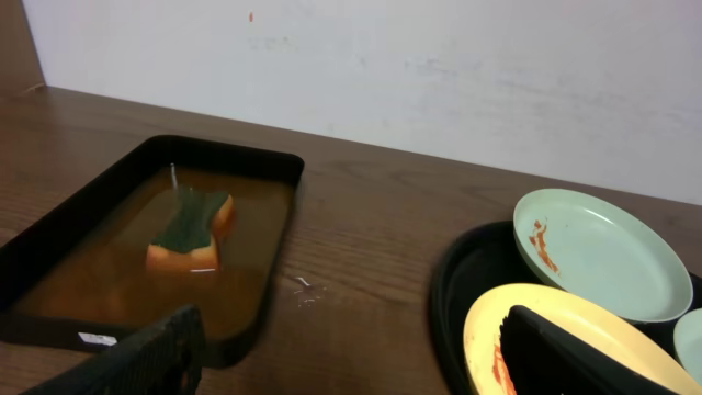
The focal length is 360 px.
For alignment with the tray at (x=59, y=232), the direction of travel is left.
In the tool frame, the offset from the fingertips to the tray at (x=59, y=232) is 24.2 cm left, 8.1 cm down and 17.7 cm forward.
